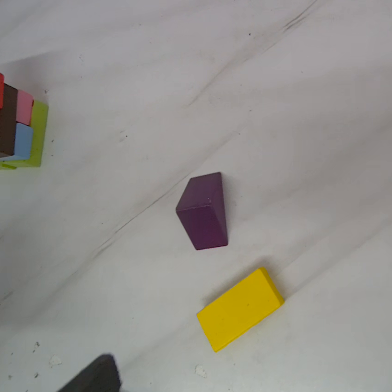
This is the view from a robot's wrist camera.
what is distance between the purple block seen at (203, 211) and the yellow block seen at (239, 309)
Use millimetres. approximately 73 mm
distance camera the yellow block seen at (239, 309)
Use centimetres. approximately 22.6 cm
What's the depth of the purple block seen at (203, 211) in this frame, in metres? approximately 0.237 m
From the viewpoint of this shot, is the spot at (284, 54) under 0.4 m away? yes
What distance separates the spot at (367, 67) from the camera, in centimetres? approximately 22.0 cm
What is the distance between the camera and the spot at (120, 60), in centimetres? approximately 32.7 cm
